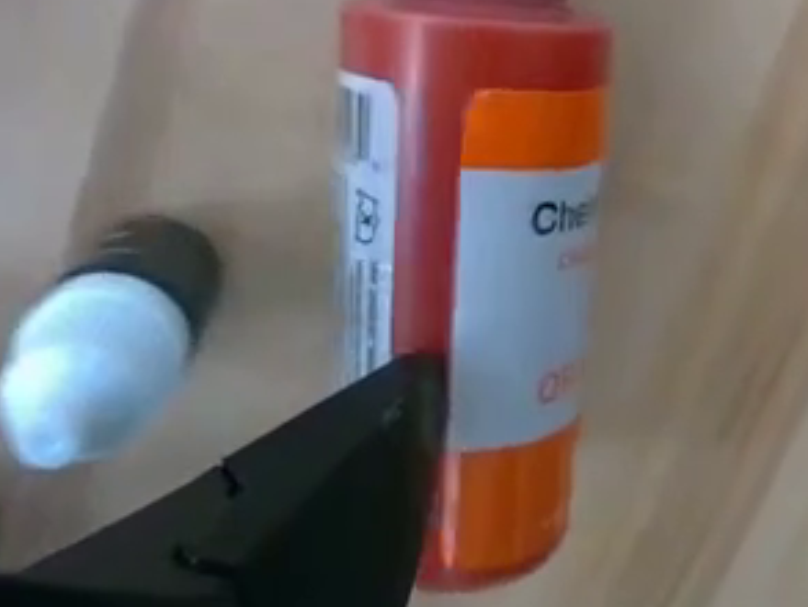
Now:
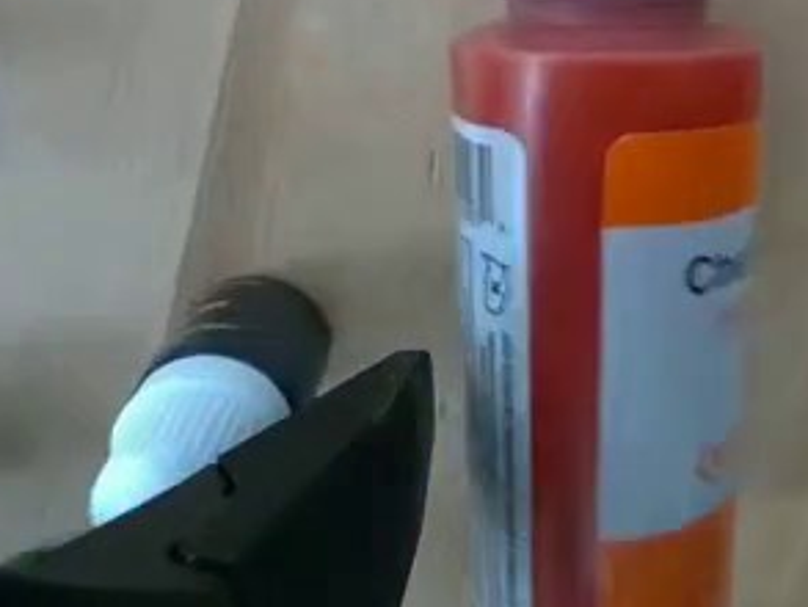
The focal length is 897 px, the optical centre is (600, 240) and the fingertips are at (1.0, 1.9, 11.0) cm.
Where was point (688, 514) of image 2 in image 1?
[534, 432]
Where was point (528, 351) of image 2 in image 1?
[392, 278]
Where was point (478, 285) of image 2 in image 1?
[351, 218]
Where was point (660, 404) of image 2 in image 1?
[508, 329]
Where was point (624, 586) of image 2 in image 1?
[473, 494]
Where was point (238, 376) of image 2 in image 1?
[138, 290]
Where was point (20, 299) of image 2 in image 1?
out of view
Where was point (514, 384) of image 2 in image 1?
[377, 307]
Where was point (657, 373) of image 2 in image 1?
[505, 302]
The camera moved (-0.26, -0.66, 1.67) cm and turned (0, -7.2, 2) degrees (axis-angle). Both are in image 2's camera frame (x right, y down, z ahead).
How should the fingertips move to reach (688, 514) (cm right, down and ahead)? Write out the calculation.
Match in image 1: (534, 432)
Lens distortion: small
Without the rotation = (534, 432) rotated by (0, 7.2, -2) degrees = (654, 432)
Parallax in y = 432 - 514 = -82 px
Pixels from centre = 432 - 240 = 192 px
Depth = (focal length * move down - pixels from centre * move ahead) / parallax = (897 * (-0.66) - 192 * 1.67) / (-82) = (-592.02 - 320.64) / (-82) = -912.66 / (-82) = 11.1 cm
Right of the camera = (x - centre x) * depth / focal length = (688 - 600) * 11.1 / 897 = 1.1 cm
Down from the camera = (y - centre y) * depth / focal length = (514 - 240) * 11.1 / 897 = 3.4 cm
From the fingertips = (right, down, depth) - fingertips = (1.1, 3.4, 11.1) - (1.0, 1.9, 11.0) = (0.1, 1.5, 0.1) cm
Would closing now pinch that exact spot? maybe
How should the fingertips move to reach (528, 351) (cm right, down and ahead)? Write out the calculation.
Match in image 1: (392, 278)
Lens distortion: small
Without the rotation = (392, 278) rotated by (0, 7.2, -2) degrees = (509, 282)
Parallax in y = 282 - 351 = -69 px
Pixels from centre = 282 - 240 = 42 px
Depth = (focal length * move down - pixels from centre * move ahead) / parallax = (897 * (-0.66) - 42 * 1.67) / (-69) = (-592.02 - 70.14) / (-69) = -662.16 / (-69) = 9.6 cm
Right of the camera = (x - centre x) * depth / focal length = (528 - 600) * 9.6 / 897 = -0.8 cm
Down from the camera = (y - centre y) * depth / focal length = (351 - 240) * 9.6 / 897 = 1.2 cm
From the fingertips = (right, down, depth) - fingertips = (-0.8, 1.2, 9.6) - (1.0, 1.9, 11.0) = (-1.8, -0.7, -1.4) cm
Would closing now pinch that exact spot? maybe
